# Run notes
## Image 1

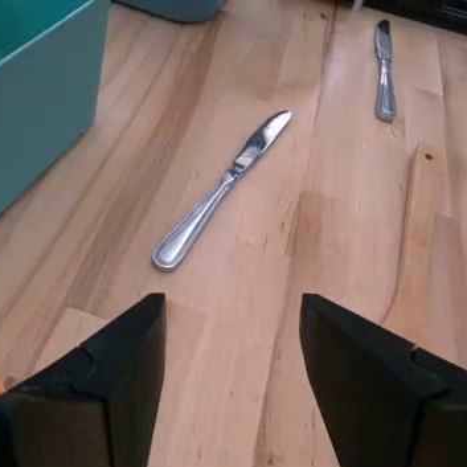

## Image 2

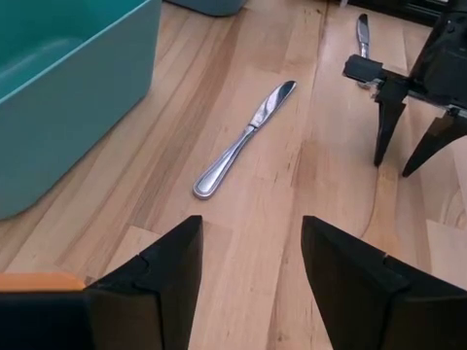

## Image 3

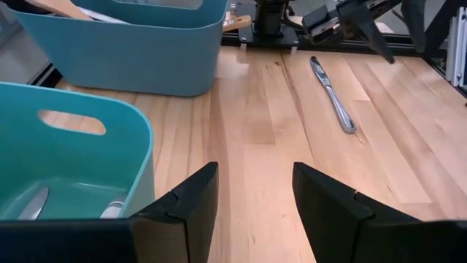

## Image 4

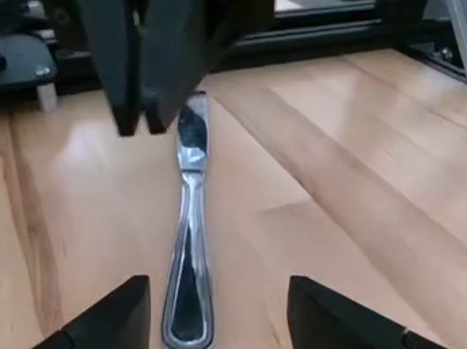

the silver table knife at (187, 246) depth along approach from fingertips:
3.0 inches
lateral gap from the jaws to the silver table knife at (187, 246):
0.3 inches left
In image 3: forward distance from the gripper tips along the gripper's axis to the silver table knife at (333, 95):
11.8 inches
